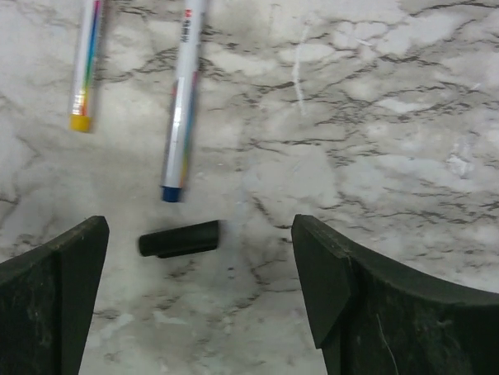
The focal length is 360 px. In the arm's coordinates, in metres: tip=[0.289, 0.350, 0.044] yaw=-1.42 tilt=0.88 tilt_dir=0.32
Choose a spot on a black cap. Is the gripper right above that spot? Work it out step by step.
Black cap: at (191, 239)
Where the gripper would land: (214, 215)
Offset right in the image ≈ -0.010 m
Offset up in the image ≈ -0.012 m
Image right, in the arm's axes = (cos(yaw), sin(yaw)) = (cos(-1.42), sin(-1.42)) = (0.150, -0.989)
Image up, in the arm's axes = (-sin(yaw), cos(yaw)) = (0.989, 0.150)
Move = offset right × image right + offset up × image up = -0.010 × (0.150, -0.989) + (-0.012) × (0.989, 0.150) = (-0.013, 0.008) m
Target = tip + move = (0.289, 0.350) + (-0.013, 0.008) = (0.276, 0.358) m
Distance to move = √((-0.013)² + 0.008²) = 0.015 m
Lined up (within 0.02 m)? 0.015 < 0.02, so yes
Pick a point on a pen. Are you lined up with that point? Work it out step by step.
Pen: at (176, 156)
Where the gripper would land: (214, 215)
Offset right in the image ≈ -0.016 m
Offset up in the image ≈ 0.029 m
Image right, in the arm's axes = (cos(yaw), sin(yaw)) = (cos(-1.42), sin(-1.42)) = (0.150, -0.989)
Image up, in the arm's axes = (-sin(yaw), cos(yaw)) = (0.989, 0.150)
Move = offset right × image right + offset up × image up = -0.016 × (0.150, -0.989) + 0.029 × (0.989, 0.150) = (0.026, 0.020) m
Target = tip + move = (0.289, 0.350) + (0.026, 0.020) = (0.315, 0.370) m
Distance to move = √(0.026² + 0.020²) = 0.033 m
Lined up (within 0.02 m)? 0.033 ≥ 0.02, so no
